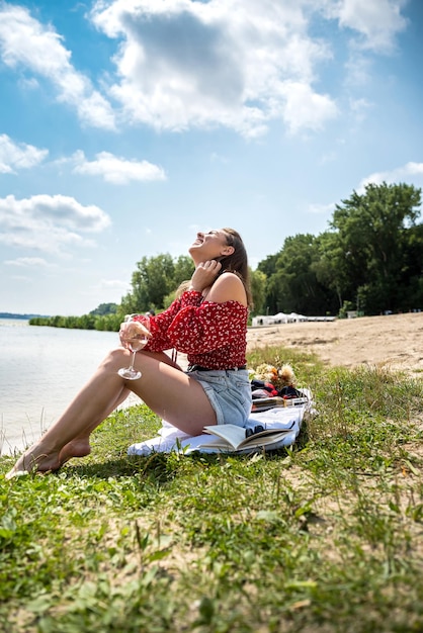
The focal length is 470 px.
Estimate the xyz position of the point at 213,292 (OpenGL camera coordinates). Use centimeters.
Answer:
(1, 19, -379)

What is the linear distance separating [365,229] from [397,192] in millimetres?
4888

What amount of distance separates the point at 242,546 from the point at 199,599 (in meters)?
0.38

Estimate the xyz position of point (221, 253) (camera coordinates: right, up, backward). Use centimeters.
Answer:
(9, 56, -420)

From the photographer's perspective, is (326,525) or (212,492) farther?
(212,492)

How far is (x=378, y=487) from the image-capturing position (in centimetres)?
244

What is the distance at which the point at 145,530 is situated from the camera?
217cm

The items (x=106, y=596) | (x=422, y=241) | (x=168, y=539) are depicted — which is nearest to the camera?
(x=106, y=596)

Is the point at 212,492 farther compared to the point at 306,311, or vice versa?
the point at 306,311

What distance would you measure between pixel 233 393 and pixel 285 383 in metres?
2.92

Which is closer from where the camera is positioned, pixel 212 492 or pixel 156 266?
pixel 212 492

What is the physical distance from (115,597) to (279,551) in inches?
25.5

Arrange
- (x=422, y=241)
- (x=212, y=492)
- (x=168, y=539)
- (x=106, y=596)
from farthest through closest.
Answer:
1. (x=422, y=241)
2. (x=212, y=492)
3. (x=168, y=539)
4. (x=106, y=596)

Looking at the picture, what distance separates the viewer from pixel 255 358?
10.4 meters

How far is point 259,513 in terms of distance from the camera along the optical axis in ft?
6.88

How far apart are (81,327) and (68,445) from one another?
202 ft

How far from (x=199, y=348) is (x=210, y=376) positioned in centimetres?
29

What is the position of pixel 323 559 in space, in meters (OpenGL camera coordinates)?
(0.42, -0.91, -1.78)

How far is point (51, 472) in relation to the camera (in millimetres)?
3268

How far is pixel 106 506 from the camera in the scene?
2.51 m

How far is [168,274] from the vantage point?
62.2m

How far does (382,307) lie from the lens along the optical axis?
46281 millimetres

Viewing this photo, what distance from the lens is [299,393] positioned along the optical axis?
5680 mm
